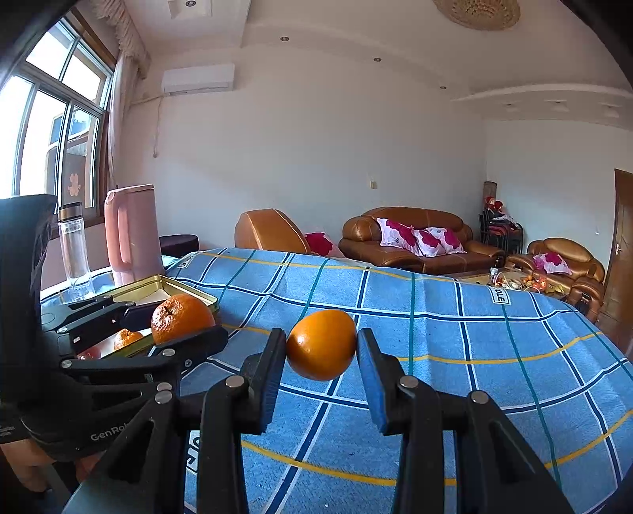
- Give me the range from the camera to the spot at pixel 330,230. In m, please.
- 2.79 m
- How far is the spot at pixel 309,167 from where the picture was taken? In m, please.
- 2.49 m
- What is the depth value of the spot at pixel 485,302? In m, please.
- 0.31 m
- Which one's further back, the spot at pixel 187,313 or the spot at pixel 324,193?
- the spot at pixel 324,193
- closer to camera: the spot at pixel 419,301 or the spot at pixel 321,221?
- the spot at pixel 419,301
- What's the length of the vector from the spot at pixel 309,167 to the spot at pixel 485,302? In m, please.
- 2.51 m
